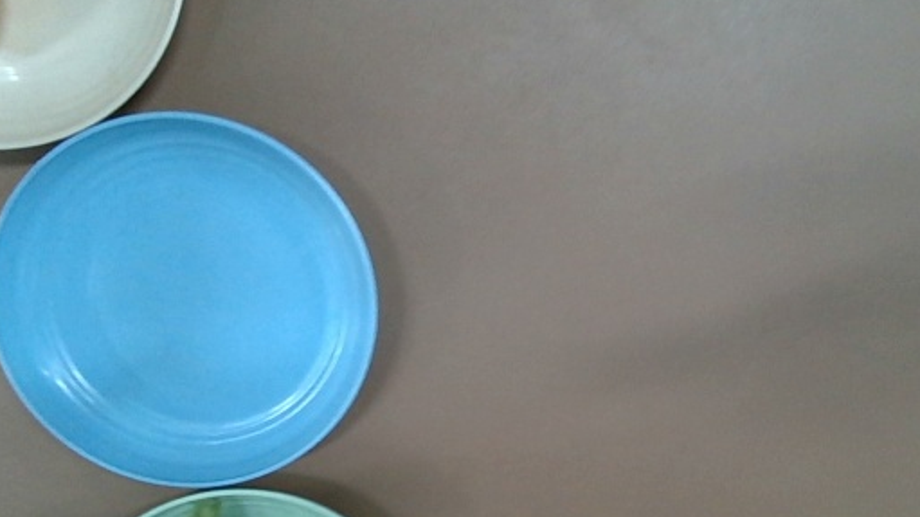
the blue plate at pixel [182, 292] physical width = 7.7 inches.
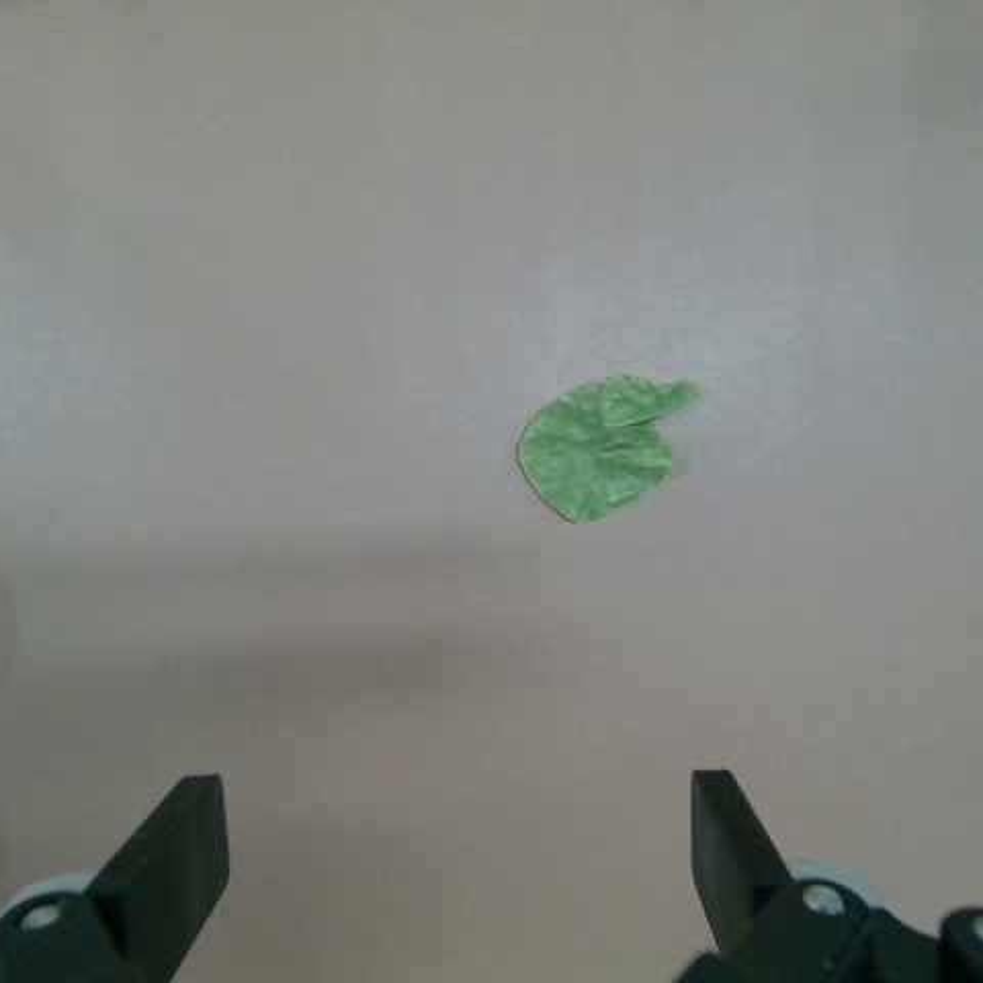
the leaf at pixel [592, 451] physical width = 3.9 inches.
